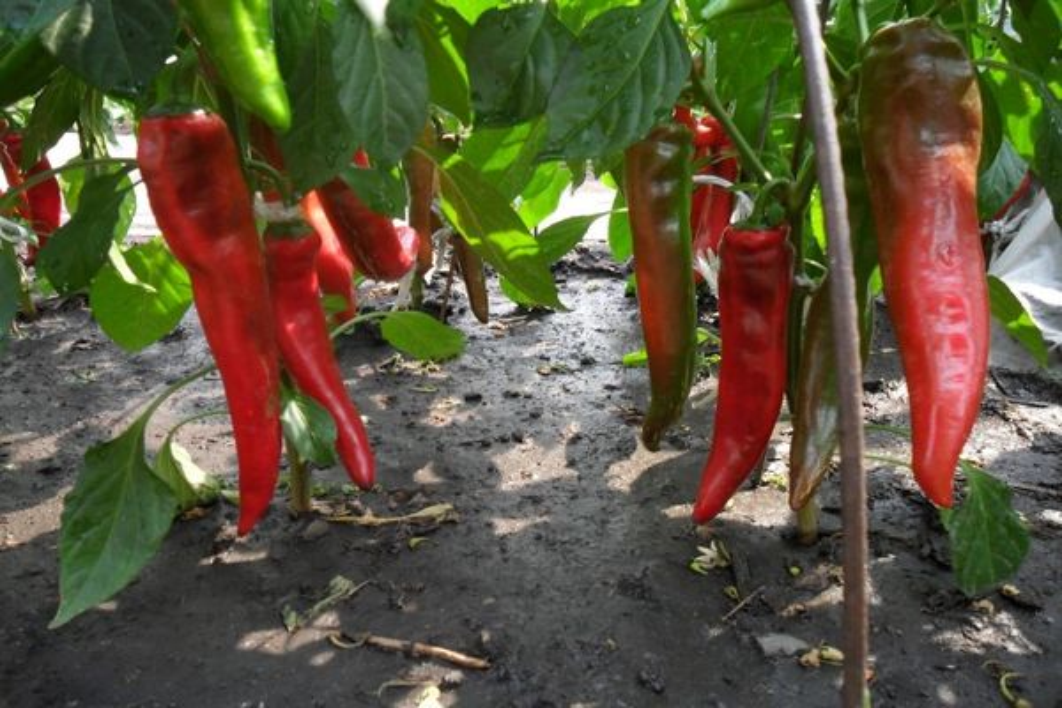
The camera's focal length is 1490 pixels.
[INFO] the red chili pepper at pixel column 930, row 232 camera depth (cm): 52.9
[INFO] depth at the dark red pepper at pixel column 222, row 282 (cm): 58.5
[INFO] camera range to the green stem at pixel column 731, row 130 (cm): 63.2
